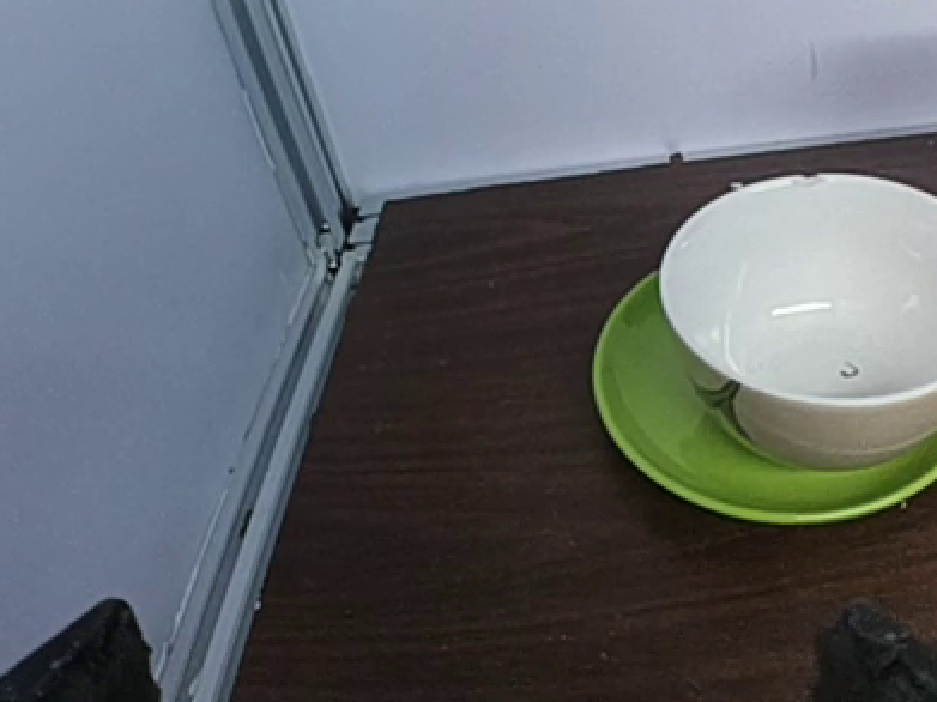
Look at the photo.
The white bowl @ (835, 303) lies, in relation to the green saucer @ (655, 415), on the right side of it in the image.
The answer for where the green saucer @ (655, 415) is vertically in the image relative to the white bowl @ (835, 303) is down.
